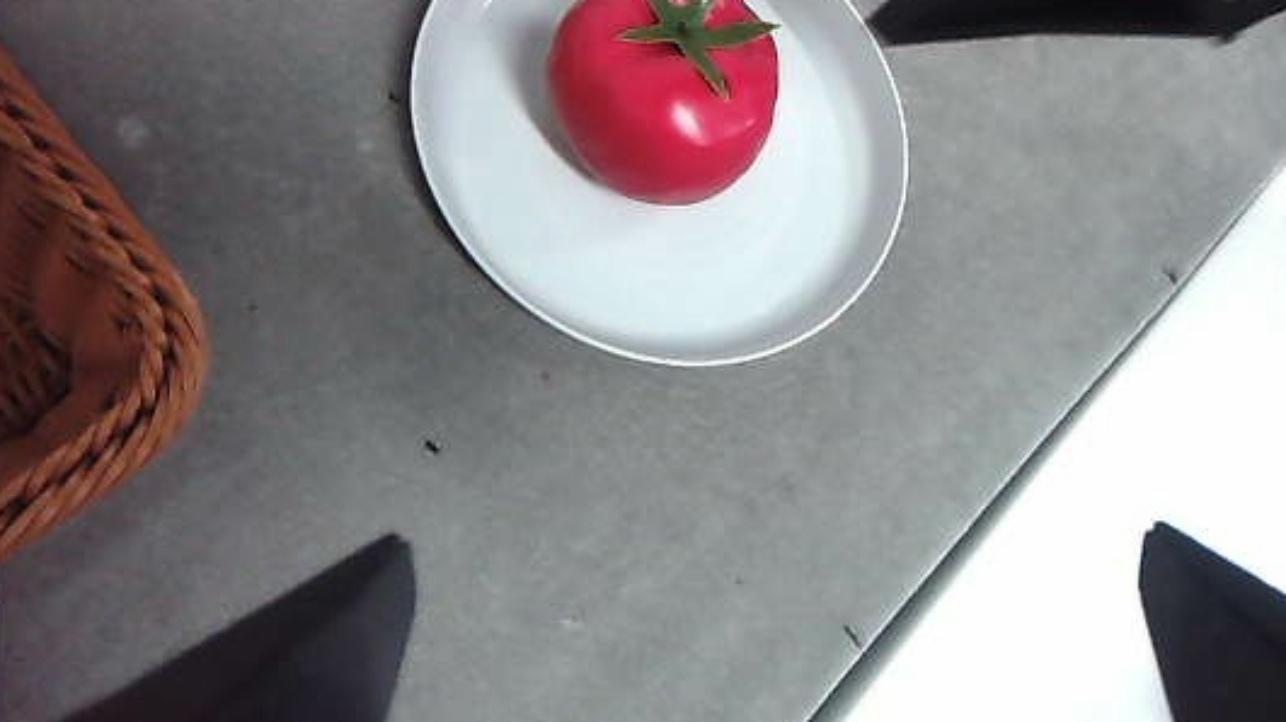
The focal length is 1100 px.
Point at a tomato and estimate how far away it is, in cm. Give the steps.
Pixel: (664, 76)
Endpoints: (548, 77), (778, 77)
Apparent size = 778 - 548 = 230 px
Physical size ≈ 7.8 cm
Distance = focal length × physical size / apparent size = 1100 × 7.8 / 230 = 37.3 cm
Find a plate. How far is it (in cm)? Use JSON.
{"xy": [790, 282], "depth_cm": 41.7}
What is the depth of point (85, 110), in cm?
34.7
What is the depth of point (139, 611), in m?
0.316
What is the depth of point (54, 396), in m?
0.317
